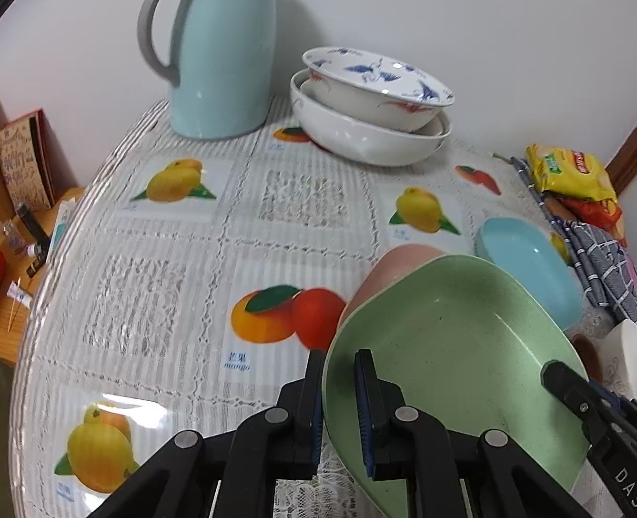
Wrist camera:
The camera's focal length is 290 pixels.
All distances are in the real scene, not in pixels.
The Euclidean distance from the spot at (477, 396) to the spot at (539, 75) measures 53.6 cm.
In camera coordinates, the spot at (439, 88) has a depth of 30.1 cm.
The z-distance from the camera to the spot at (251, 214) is 24.4 cm.
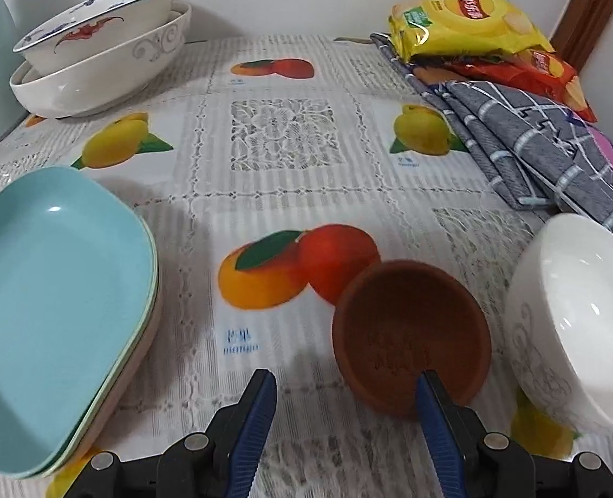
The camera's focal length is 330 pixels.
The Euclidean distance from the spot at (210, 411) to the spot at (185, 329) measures 4.1 cm.
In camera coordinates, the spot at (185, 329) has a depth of 14.9 cm.
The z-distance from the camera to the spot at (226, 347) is 14.6 cm.
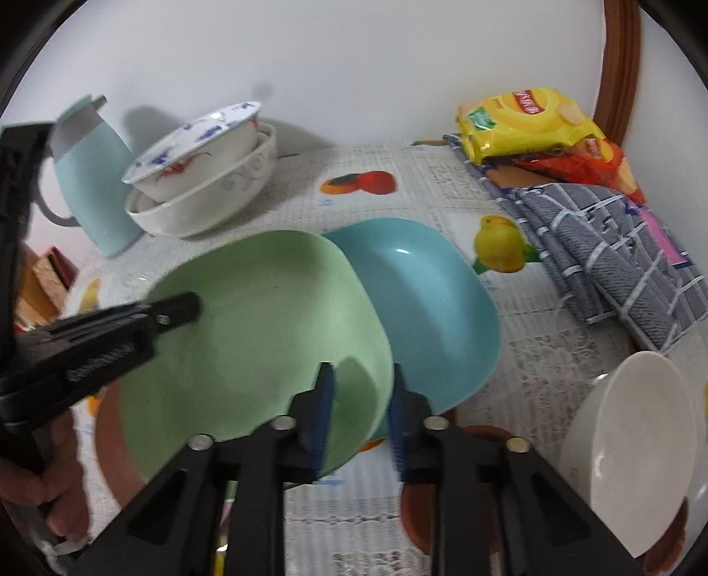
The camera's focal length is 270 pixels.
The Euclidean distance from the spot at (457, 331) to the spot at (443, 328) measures 0.9 cm.
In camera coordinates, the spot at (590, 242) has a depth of 14.3 cm.
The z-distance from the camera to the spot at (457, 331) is 16.3 cm.
